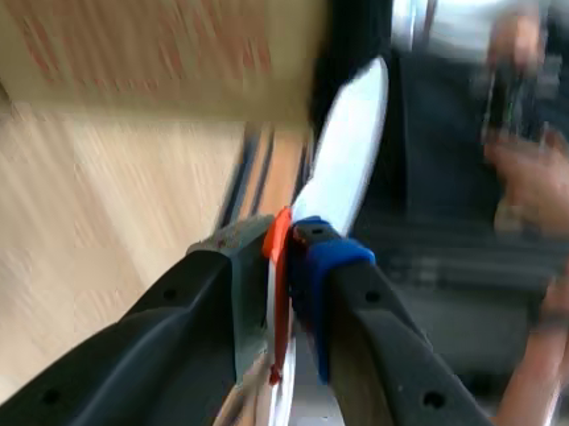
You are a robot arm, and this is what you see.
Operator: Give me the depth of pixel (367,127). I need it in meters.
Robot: 0.159 meters
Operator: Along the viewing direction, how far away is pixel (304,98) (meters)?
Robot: 0.137 meters
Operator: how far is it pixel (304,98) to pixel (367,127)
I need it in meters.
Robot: 0.030 meters
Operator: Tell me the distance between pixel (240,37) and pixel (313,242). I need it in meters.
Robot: 0.059 meters
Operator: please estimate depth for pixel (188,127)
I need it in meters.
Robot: 0.156 meters
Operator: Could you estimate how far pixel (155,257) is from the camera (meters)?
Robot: 0.284 meters
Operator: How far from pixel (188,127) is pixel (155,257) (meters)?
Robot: 0.143 meters
